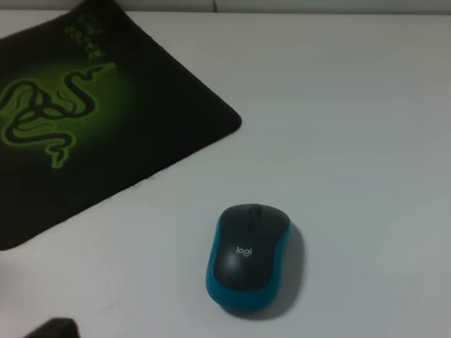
width check, the mouse located at [252, 231] vs 3 centimeters: is it wider
Reply YES or NO. YES
